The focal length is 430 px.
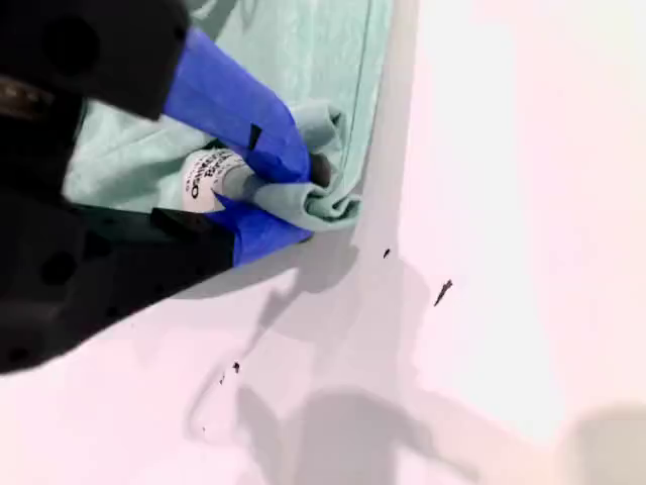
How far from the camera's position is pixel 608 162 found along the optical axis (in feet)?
0.290

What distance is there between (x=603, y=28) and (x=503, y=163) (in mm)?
35

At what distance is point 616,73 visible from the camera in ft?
0.295

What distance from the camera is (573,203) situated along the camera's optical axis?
90mm

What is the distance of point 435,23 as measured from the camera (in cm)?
11.0

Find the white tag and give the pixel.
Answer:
(207, 181)

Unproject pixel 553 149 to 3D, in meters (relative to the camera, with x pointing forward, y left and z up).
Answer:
(0.093, -0.044, 0.020)

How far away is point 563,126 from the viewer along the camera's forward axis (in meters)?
0.093

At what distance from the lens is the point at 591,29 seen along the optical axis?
0.305 feet

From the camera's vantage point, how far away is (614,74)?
0.295 ft

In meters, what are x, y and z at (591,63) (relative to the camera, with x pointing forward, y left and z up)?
(0.092, -0.051, 0.039)

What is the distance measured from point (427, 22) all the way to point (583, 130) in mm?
50

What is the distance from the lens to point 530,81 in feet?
0.320
